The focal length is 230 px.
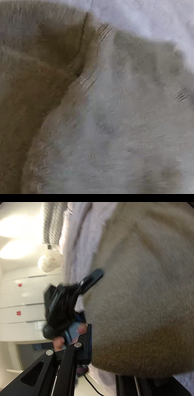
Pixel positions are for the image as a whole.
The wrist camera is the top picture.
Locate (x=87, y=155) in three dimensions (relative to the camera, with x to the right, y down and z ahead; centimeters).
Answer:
(-0.5, 3.1, 12.0)

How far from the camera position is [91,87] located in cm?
13.3

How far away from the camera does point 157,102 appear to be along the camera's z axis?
6.88 inches

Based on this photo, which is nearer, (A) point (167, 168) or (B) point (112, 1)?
(A) point (167, 168)

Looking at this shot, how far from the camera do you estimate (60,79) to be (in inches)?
5.05

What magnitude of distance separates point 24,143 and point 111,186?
0.056 meters

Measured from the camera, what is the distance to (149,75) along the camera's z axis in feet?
0.582

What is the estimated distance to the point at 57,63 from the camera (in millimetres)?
130

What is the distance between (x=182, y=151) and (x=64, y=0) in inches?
5.95

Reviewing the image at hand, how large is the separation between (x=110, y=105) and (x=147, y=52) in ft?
0.229

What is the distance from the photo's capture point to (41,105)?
0.384 feet

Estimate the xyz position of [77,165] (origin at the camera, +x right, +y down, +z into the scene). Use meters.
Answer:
(-0.010, 0.035, 0.113)

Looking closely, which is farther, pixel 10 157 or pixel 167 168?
pixel 167 168

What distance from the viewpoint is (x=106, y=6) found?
0.574 ft

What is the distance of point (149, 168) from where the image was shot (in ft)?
0.480

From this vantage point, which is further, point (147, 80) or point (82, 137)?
point (147, 80)

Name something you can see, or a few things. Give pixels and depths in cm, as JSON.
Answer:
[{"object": "beige knit garment", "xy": [98, 150], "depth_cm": 12.5}]

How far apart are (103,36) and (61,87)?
0.048 meters
